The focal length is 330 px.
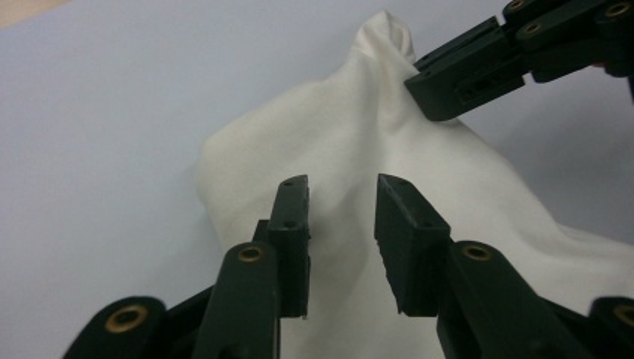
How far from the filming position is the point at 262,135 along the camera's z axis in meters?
0.121

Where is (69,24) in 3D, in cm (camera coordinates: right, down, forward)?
(-19.7, -12.4, 25.7)

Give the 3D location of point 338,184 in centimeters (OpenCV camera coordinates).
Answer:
(0.8, 0.2, 11.8)

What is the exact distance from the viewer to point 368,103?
0.448ft

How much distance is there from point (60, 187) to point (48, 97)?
78 millimetres

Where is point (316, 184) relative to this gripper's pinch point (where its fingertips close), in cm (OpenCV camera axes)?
(-1.0, -0.6, 0.2)

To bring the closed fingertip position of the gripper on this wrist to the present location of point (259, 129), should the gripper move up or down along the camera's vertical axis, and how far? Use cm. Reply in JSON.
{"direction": "up", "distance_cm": 2.6}

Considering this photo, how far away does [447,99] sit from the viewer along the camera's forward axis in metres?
0.131

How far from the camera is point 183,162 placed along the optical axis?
0.188 meters

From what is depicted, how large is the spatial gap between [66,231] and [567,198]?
0.875 ft

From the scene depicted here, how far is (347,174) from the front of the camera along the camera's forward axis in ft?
0.399

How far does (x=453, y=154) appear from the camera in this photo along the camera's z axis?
0.440 ft

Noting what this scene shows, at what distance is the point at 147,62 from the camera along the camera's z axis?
23.4cm

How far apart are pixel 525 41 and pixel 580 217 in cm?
11.5

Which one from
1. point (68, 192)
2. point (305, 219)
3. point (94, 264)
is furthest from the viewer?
point (68, 192)

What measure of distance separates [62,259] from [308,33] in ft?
0.702

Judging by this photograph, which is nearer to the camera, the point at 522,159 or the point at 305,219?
the point at 305,219

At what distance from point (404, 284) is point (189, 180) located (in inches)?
5.68

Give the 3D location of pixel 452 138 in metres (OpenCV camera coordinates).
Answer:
(0.058, -0.018, 0.138)

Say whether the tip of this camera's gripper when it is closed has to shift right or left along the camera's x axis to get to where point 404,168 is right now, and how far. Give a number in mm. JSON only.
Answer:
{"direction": "right", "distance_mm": 26}

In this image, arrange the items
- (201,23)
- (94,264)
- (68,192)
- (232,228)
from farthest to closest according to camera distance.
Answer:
(201,23)
(68,192)
(94,264)
(232,228)

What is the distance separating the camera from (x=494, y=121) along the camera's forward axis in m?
0.204

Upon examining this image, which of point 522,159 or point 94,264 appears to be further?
point 522,159

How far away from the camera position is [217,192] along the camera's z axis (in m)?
0.113

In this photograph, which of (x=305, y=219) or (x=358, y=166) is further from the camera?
(x=358, y=166)

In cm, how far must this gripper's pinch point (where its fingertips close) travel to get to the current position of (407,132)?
4.3

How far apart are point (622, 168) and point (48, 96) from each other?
36.1 cm
